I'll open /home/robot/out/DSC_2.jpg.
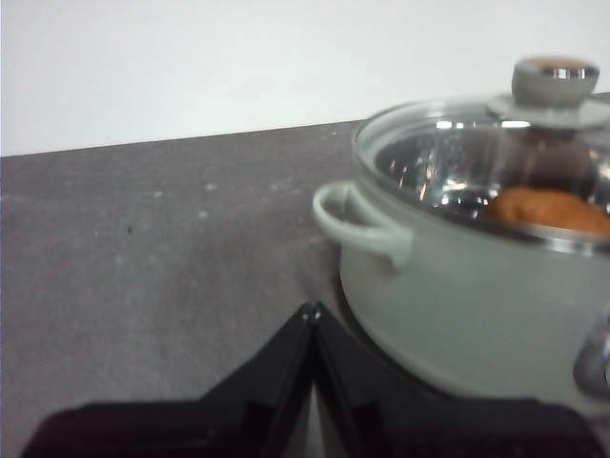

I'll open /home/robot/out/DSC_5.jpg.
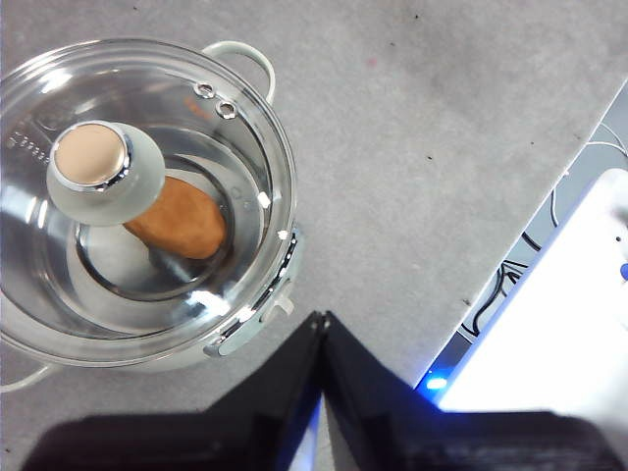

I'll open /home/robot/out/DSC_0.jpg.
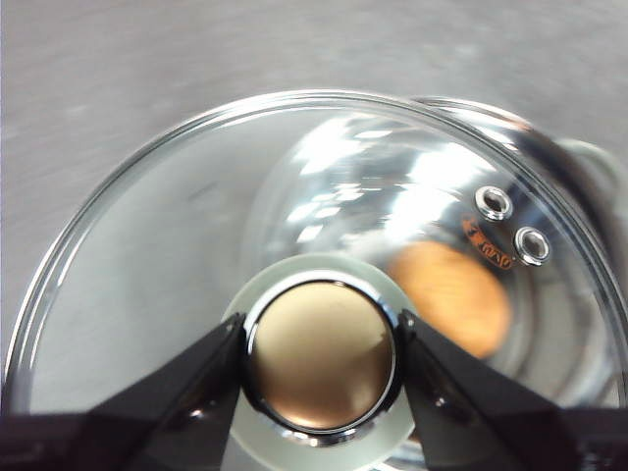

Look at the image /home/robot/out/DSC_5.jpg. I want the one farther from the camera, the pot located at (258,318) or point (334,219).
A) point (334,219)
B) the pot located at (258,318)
A
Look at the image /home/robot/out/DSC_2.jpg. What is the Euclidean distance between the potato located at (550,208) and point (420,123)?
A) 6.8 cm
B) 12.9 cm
B
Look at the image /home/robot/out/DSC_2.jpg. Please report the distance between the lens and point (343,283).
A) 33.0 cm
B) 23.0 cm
A
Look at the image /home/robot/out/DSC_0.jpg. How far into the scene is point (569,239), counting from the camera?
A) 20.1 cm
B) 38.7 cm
A
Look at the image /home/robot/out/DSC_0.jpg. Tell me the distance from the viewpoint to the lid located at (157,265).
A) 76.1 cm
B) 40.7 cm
B
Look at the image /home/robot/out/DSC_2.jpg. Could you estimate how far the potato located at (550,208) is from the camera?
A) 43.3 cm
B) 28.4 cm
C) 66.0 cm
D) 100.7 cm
B
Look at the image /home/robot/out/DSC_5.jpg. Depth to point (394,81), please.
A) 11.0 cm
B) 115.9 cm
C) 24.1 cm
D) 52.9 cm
D
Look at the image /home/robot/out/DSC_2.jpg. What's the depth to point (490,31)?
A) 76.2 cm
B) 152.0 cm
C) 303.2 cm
A
